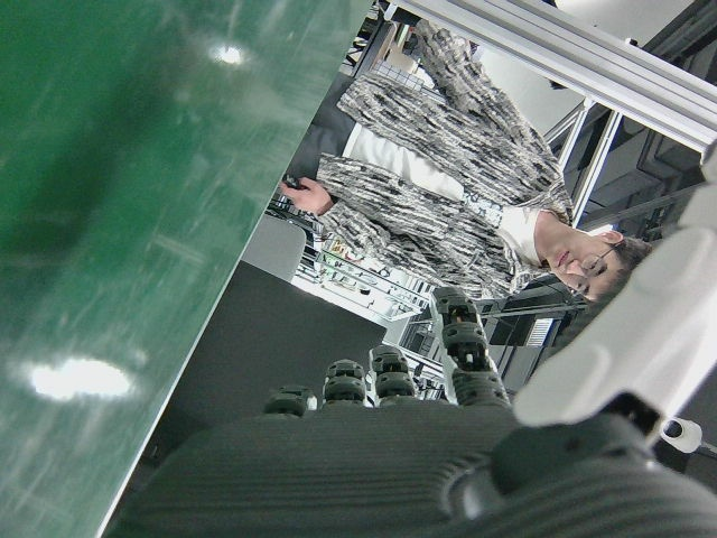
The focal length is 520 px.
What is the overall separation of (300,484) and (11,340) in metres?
0.089

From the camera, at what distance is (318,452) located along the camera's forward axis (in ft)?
0.273

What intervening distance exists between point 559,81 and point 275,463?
1.902ft

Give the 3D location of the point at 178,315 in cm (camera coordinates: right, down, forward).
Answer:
(-8.0, 1.9, 22.8)

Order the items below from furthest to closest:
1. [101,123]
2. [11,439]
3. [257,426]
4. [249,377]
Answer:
[249,377] → [11,439] → [101,123] → [257,426]

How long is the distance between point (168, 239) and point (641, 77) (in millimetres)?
544

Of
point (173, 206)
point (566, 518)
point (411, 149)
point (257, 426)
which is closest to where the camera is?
point (566, 518)

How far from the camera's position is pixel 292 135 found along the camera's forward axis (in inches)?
10.64

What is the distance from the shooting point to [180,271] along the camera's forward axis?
0.678ft

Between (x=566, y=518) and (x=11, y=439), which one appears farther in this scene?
(x=11, y=439)

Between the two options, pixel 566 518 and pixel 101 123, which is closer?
pixel 566 518

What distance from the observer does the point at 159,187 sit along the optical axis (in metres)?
0.157

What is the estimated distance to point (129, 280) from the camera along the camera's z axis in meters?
0.168

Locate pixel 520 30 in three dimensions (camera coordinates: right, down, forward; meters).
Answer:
(0.166, -0.251, 0.538)

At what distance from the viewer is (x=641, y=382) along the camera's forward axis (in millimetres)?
70

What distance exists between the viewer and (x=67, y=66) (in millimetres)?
100

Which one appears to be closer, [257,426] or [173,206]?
[257,426]

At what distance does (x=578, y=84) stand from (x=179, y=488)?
23.15 inches

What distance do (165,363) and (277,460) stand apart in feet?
0.587

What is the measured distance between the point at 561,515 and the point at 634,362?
0.023 m

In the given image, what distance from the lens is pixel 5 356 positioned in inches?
4.89

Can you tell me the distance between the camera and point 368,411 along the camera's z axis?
95 mm

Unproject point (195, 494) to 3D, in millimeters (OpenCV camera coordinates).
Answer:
(-25, 33, 78)
